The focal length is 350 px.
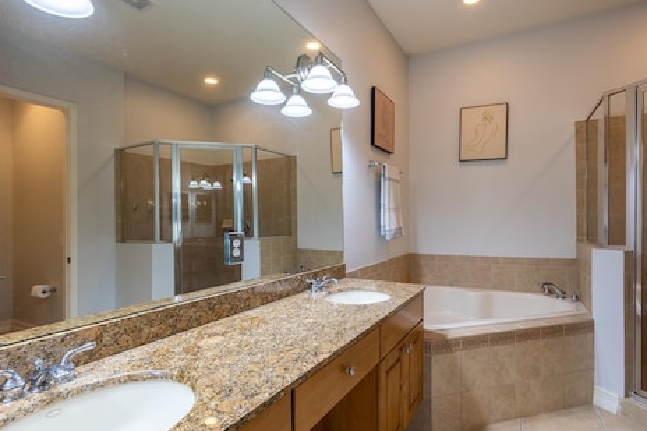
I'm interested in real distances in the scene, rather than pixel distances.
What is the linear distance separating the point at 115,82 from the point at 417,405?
6.23ft

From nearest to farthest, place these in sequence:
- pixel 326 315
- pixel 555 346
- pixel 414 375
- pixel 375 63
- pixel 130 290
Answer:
pixel 130 290 < pixel 326 315 < pixel 414 375 < pixel 555 346 < pixel 375 63

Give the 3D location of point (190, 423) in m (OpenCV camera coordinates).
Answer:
(-0.24, 0.38, 0.64)

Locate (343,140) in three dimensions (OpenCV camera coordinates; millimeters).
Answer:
(127, -470, 2142)

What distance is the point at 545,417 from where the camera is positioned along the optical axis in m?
2.03

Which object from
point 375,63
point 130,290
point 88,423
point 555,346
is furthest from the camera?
point 375,63

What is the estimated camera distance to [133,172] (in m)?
1.09

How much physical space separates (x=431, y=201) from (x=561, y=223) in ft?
3.36

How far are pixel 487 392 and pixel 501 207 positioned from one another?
5.09 ft

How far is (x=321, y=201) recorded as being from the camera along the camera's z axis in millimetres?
1980

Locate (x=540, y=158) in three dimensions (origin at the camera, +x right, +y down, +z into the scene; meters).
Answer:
(1.77, -0.47, 2.78)

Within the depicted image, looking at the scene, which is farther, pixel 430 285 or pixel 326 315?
pixel 430 285

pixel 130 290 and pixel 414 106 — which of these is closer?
pixel 130 290

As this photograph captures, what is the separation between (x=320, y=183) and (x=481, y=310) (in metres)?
1.84

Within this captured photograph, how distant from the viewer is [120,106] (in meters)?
1.05

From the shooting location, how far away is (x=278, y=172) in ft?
5.58

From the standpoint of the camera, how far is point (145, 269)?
3.76 ft

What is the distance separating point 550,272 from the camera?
275cm

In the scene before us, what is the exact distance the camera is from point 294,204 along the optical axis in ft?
6.00

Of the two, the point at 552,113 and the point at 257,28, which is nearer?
the point at 257,28

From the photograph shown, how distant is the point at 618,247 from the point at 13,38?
9.90ft

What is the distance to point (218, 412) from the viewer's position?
0.67m

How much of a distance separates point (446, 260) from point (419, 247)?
0.27m
